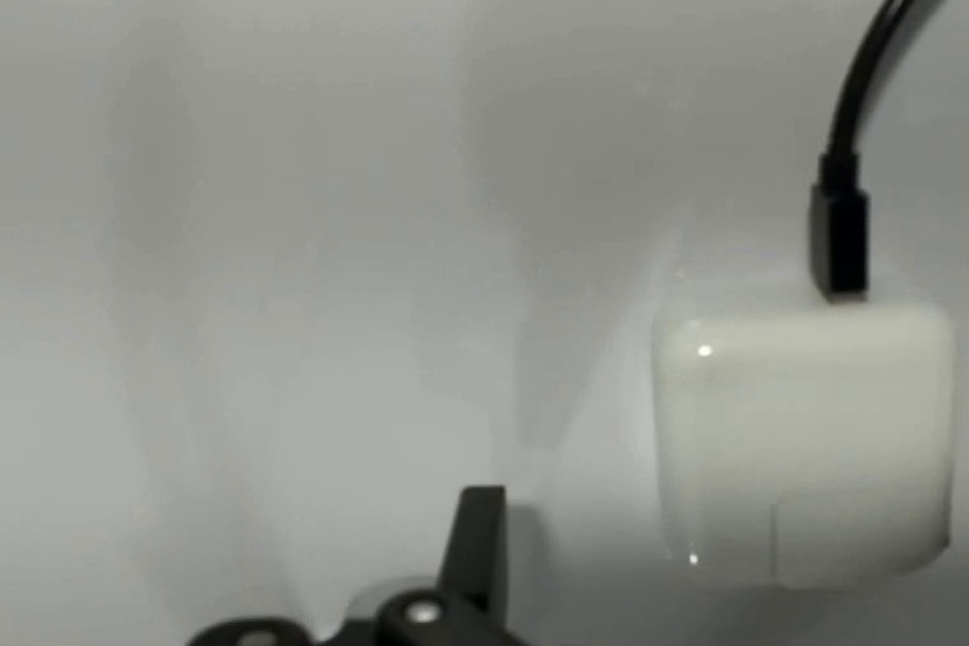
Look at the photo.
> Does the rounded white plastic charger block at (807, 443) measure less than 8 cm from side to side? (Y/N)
Y
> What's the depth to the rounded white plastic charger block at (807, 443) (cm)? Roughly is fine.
~15 cm
